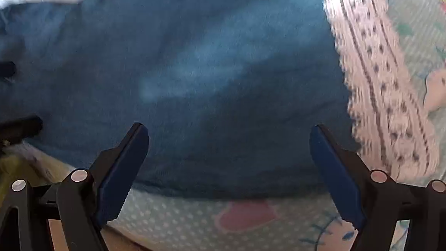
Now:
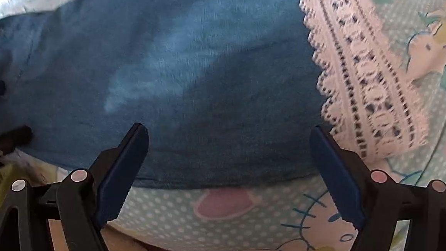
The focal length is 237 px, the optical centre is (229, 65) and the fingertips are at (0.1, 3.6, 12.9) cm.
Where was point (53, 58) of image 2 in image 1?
[71, 52]
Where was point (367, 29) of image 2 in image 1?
[393, 59]
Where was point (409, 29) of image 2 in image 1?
[427, 63]
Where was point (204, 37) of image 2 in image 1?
[237, 52]
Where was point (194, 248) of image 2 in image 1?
out of view
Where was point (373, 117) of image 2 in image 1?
[396, 144]
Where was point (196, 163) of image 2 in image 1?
[221, 176]
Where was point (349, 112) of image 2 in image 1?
[376, 136]
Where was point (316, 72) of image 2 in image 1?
[346, 96]
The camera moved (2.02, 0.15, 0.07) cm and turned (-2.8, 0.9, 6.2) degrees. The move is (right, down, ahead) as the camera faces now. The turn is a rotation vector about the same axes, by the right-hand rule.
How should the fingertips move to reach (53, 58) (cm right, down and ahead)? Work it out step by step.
In image 1: (71, 52)
Lens distortion: too large to triangulate
Depth ≈ 19.6 cm
Right of the camera ≈ -18.3 cm
Down from the camera ≈ -0.7 cm
From the fingertips = (right, down, depth) − fingertips = (-18.3, -0.7, 19.6) − (0.1, 3.6, 12.9) = (-18.4, -4.3, 6.7) cm
Between the fingers? no
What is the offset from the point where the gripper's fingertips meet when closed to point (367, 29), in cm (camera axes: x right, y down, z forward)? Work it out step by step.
In image 1: (393, 59)
Lens distortion: too large to triangulate
Depth ≈ 15.6 cm
Right of the camera ≈ 10.5 cm
Down from the camera ≈ -2.7 cm
From the fingertips = (right, down, depth) − fingertips = (10.5, -2.7, 15.6) − (0.1, 3.6, 12.9) = (10.4, -6.3, 2.7) cm
Between the fingers? no
